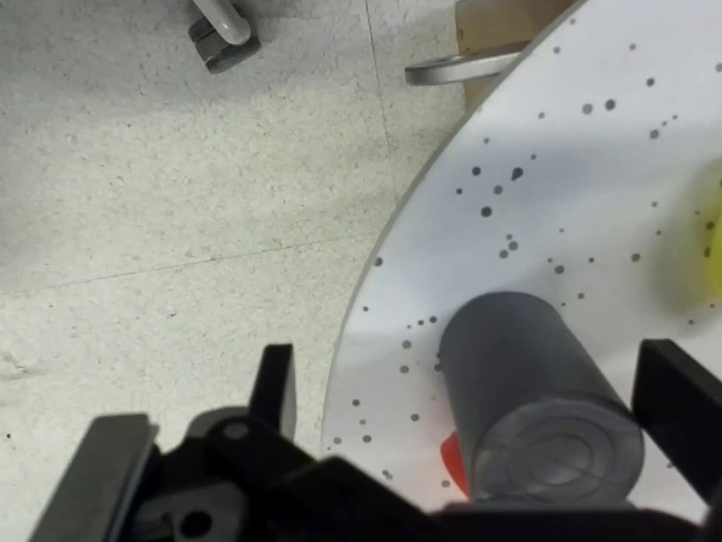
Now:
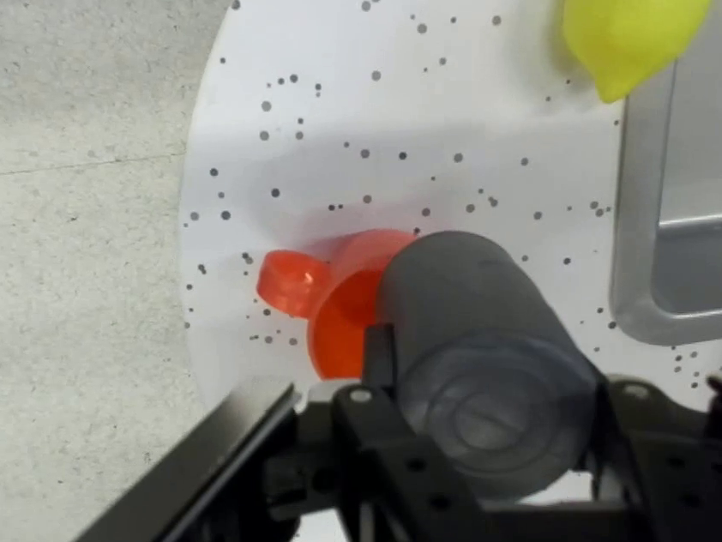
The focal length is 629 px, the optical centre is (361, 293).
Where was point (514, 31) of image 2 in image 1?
[654, 266]
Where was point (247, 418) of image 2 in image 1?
on the gripper
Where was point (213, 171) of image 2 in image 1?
[352, 402]
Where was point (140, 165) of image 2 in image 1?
[233, 263]
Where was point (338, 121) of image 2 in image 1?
hidden
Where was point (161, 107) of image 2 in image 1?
[252, 208]
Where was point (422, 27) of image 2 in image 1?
[558, 268]
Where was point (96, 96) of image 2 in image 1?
[192, 202]
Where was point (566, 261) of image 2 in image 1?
hidden
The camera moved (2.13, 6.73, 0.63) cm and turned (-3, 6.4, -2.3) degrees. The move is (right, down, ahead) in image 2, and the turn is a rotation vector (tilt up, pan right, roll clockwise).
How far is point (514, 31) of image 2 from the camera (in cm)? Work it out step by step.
Same point in image 1: (654, 266)
Lens distortion: small
Without the rotation = (654, 266) rotated by (3, -6.4, 2.3) degrees = (575, 245)
Disparity in y = 245 - 31 = 214 px
Pixels from centre = 245 - 293 = -48 px
Depth = (focal length * move down - pixels from centre * move ahead) / disparity = (629 * 6.73 - (-48) * 0.63) / 214 = (4233.17 - (-30.24)) / 214 = 4263.41 / 214 = 19.9 cm
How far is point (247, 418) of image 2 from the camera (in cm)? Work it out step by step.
Same point in image 1: it moves with the camera, so can't triangulate
Depth: about 11.5 cm
